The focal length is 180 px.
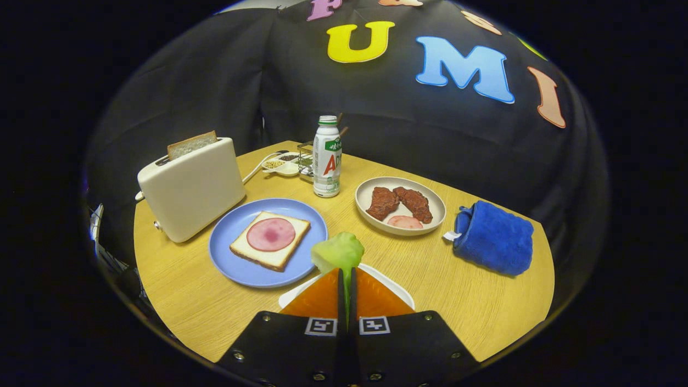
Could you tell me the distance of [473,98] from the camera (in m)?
0.363

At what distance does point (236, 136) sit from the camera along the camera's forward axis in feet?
2.658

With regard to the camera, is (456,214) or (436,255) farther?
(456,214)

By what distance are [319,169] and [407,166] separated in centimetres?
37.9

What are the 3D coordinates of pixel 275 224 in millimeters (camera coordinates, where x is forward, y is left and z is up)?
(283, 118, -61)

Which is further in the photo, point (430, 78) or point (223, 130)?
point (223, 130)

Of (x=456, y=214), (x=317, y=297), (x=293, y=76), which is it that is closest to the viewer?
(x=317, y=297)

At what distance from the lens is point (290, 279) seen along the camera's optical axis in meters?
0.191

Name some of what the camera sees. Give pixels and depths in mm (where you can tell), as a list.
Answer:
- round wooden table (462,292): 183 mm
- blue plate (231,264): 212 mm
- white tray (396,289)
- round pink ham slice (270,234): 263 mm
- rolled blue towel (494,237)
- white drink bottle (326,157): 364 mm

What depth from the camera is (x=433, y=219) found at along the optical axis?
0.334 metres

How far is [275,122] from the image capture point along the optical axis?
0.851 meters

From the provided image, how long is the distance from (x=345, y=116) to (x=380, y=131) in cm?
16.3

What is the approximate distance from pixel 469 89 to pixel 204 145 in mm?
745

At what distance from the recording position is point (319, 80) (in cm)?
60.7

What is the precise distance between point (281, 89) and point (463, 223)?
38.52 inches

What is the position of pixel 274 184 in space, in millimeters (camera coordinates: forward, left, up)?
(461, 190, 28)

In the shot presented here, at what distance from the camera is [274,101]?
2.542 feet

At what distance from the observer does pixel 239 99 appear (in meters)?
0.698
